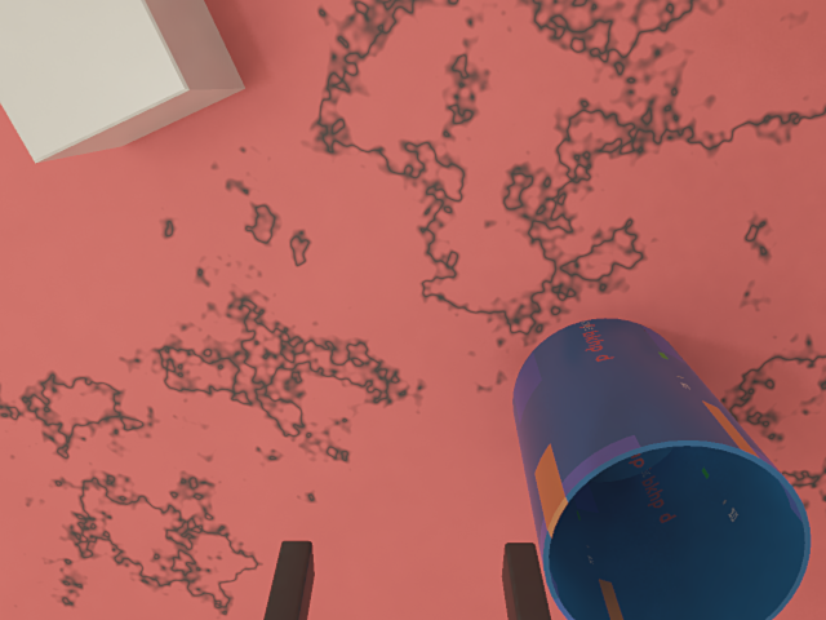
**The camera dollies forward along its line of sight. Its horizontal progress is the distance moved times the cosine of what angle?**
about 71 degrees

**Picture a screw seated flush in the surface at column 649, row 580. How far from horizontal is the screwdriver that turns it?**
about 0 degrees

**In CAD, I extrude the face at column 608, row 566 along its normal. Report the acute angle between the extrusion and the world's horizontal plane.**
about 0 degrees

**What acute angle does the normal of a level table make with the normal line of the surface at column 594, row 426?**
about 90 degrees

